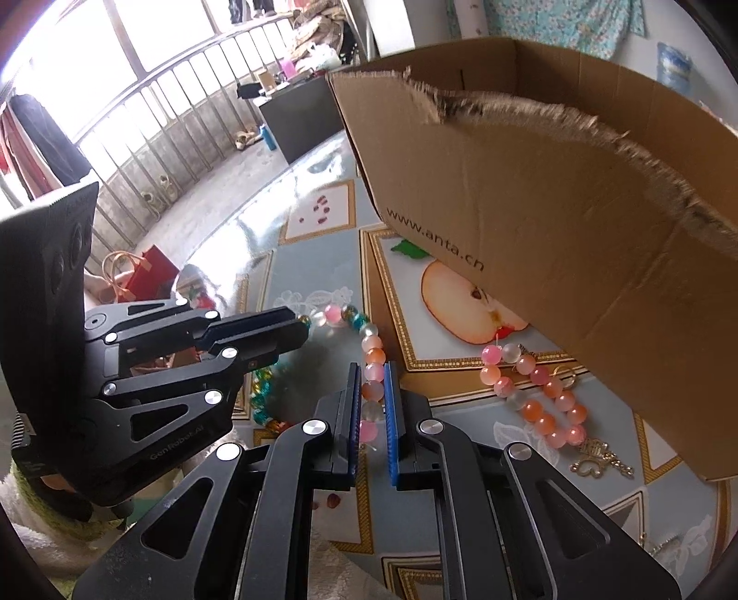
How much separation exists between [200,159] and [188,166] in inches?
4.24

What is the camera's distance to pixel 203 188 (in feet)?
5.19

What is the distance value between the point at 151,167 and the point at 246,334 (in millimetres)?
2258

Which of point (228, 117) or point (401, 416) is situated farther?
point (228, 117)

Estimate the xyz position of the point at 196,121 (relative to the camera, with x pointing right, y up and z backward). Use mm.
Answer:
(-1334, 1373, -1476)

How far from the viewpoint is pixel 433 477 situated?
0.211 ft

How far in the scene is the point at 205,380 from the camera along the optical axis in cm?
7.7

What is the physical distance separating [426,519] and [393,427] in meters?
0.05

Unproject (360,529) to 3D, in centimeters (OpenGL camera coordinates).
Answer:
(-0.6, -8.9, -8.8)

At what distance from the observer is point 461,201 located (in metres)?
0.10

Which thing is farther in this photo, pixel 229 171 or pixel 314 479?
pixel 229 171

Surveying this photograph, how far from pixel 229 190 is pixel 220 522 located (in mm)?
1726

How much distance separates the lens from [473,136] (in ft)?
0.26

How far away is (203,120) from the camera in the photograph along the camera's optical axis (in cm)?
151.2

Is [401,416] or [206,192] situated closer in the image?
[401,416]

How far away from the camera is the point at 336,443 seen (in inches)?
2.89

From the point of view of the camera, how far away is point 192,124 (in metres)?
1.47

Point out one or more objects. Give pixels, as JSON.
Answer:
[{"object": "gold charm chain", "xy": [600, 464]}, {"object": "strand", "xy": [264, 393]}]
